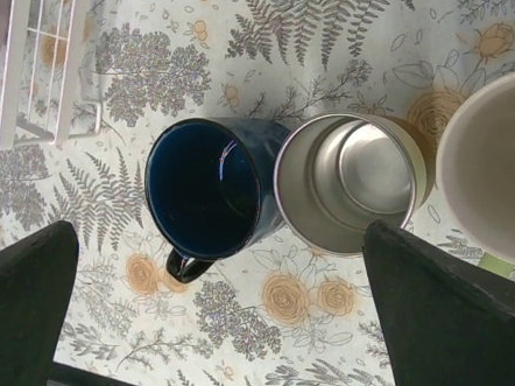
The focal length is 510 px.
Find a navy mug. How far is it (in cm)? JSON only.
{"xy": [212, 155], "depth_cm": 38.2}
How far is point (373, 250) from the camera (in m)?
0.141
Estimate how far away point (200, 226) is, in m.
0.355
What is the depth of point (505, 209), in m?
0.224
